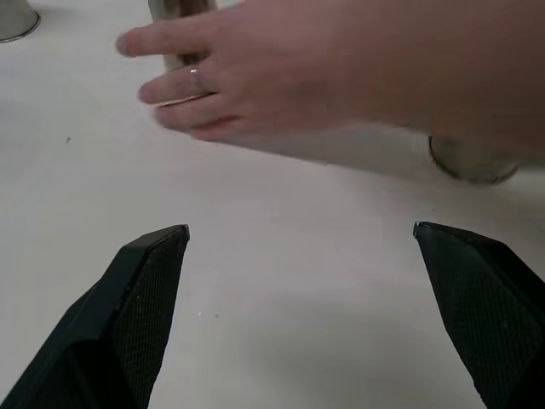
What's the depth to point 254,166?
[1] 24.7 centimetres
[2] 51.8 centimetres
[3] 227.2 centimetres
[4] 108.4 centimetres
[1]
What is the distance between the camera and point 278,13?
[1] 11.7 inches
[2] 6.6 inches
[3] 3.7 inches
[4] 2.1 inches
[2]
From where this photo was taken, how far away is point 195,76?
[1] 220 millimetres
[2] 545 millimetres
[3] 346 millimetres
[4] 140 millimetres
[1]
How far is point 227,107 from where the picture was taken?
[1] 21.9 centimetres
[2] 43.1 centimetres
[1]
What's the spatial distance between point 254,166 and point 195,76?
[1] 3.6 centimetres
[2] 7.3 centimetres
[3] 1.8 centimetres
[2]
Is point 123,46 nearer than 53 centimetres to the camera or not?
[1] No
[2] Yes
[2]
